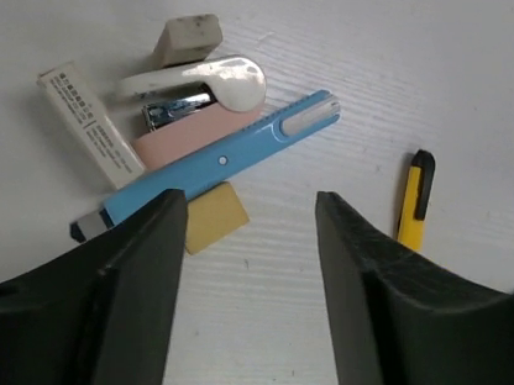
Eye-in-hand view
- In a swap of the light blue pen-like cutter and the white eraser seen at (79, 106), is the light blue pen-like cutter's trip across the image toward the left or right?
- left
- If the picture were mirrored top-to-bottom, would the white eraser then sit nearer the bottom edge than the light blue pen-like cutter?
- yes
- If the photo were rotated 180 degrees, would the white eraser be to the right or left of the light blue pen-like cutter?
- right
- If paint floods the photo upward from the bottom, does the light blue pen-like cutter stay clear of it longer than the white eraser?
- no
